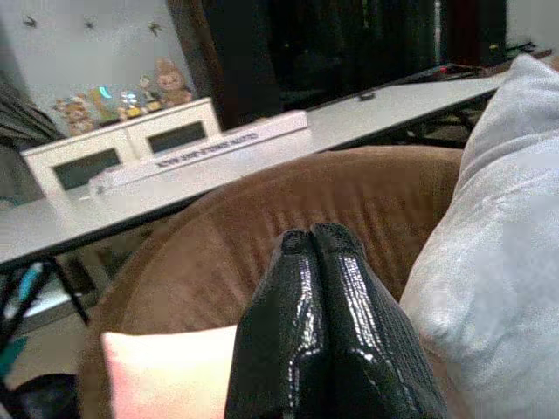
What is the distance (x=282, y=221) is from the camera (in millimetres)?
715

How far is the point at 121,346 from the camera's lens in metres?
0.501

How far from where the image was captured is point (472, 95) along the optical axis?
100.7 centimetres

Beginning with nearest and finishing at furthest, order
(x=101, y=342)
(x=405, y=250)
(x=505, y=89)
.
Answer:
(x=505, y=89) < (x=101, y=342) < (x=405, y=250)

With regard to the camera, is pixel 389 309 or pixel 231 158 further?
pixel 231 158

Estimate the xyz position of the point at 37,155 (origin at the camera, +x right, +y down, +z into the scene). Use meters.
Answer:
(-0.839, -0.178, 1.232)

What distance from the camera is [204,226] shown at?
70.5 cm

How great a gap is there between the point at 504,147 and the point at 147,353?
488 millimetres

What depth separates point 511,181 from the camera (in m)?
0.242

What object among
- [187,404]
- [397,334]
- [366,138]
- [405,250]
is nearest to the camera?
[397,334]

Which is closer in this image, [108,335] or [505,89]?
[505,89]

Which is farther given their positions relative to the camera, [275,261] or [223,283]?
[223,283]

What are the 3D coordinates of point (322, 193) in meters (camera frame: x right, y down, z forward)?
(0.085, -0.028, 0.719)

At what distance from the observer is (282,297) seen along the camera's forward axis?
0.219 feet

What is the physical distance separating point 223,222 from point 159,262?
14.3cm

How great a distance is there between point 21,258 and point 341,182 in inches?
26.04

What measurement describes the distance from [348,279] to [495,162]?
259 millimetres

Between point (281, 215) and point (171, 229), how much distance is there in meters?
0.220

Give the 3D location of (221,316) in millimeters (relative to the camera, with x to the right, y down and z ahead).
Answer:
(-108, 199, 650)

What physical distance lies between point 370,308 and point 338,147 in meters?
0.857

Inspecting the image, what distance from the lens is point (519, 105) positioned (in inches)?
11.19

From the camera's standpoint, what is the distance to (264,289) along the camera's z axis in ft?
0.241

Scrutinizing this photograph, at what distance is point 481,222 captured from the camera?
0.775 ft
